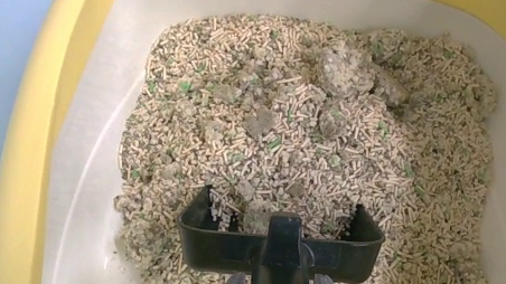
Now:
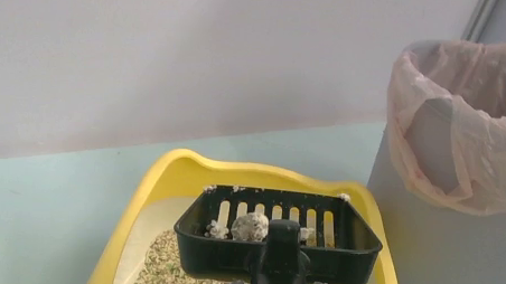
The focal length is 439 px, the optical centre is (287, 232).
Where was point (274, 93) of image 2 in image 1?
out of view
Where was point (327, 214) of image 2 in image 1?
moved
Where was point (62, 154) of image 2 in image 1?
out of view
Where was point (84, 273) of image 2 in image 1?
hidden
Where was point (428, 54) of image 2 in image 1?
out of view
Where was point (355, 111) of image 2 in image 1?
out of view
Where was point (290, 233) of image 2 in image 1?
moved
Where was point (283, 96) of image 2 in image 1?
out of view
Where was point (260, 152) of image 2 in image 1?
out of view
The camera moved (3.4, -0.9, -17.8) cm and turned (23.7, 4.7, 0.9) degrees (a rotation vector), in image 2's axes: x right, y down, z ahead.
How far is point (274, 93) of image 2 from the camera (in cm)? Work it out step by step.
Same point in image 1: out of view, so can't triangulate
Depth by eye ≈ 76.6 cm
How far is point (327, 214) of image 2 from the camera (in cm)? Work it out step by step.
Same point in image 1: it moved, so can't triangulate
Depth by eye ≈ 27.0 cm
